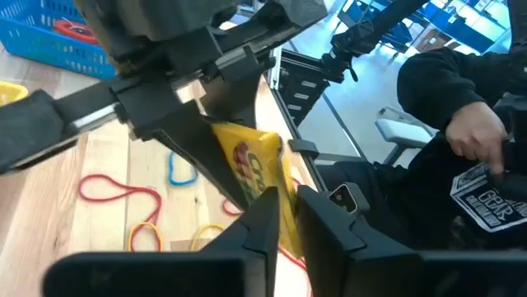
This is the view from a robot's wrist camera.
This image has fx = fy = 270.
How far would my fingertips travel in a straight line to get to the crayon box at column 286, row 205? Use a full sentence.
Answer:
The distance from the fingertips to the crayon box at column 286, row 205 is 4 mm.
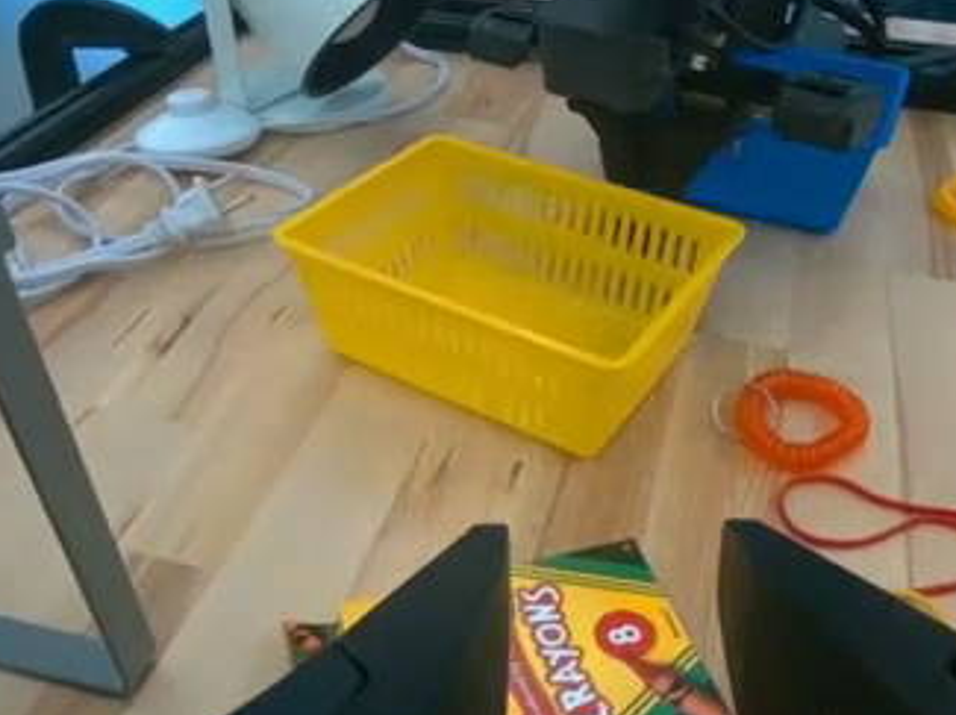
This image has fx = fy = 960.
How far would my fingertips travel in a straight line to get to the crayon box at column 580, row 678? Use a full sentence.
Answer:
The distance from the fingertips to the crayon box at column 580, row 678 is 169 mm.
